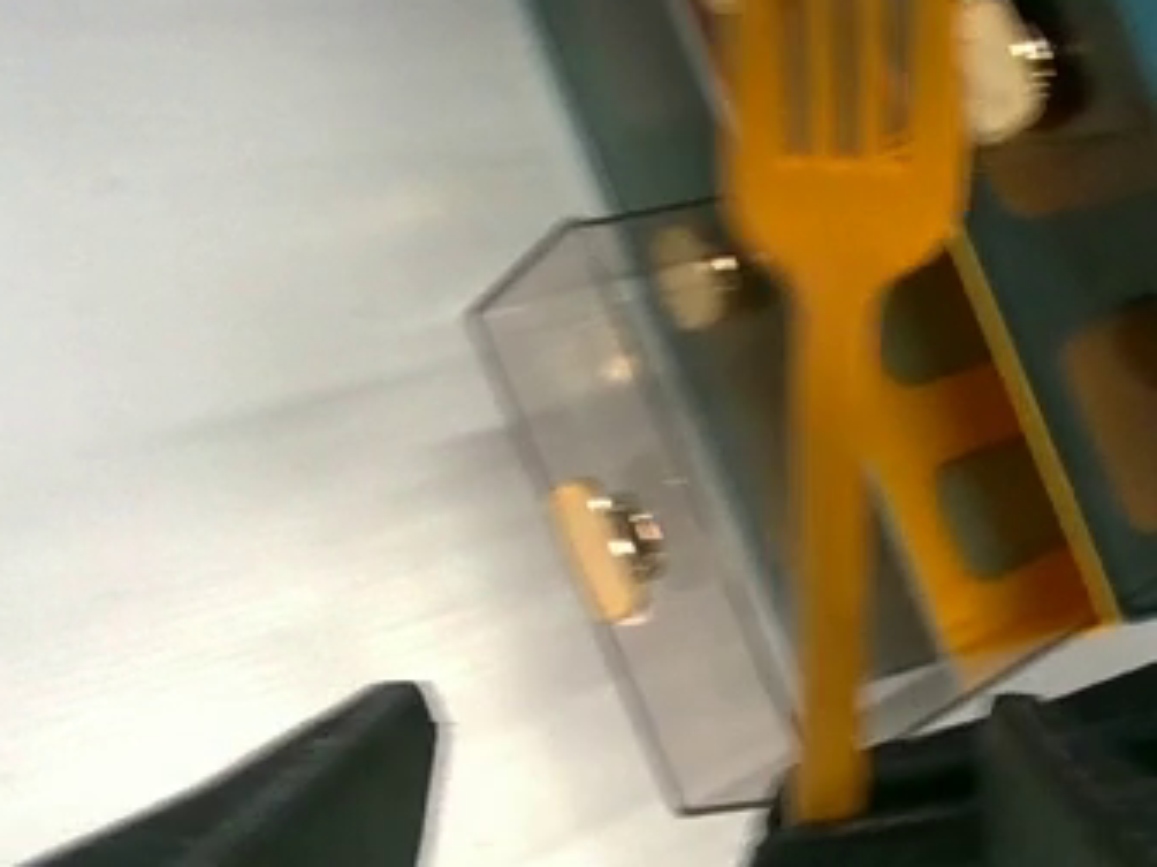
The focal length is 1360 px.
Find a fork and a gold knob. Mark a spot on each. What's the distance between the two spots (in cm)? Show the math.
Fork: at (844, 195), depth ≈ 15.9 cm
Gold knob: at (613, 540), depth ≈ 34.8 cm
Offset across the image ≈ 6.0 cm
Depth offset = 34.8 − 15.9 = 18.9 cm
Straight-line distance = √(offset across the image² + depth offset²) = √(6.0² + 18.9²) = 19.8 cm
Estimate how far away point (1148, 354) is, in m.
0.379
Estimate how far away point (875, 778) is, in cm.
17.1
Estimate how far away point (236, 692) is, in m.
0.402
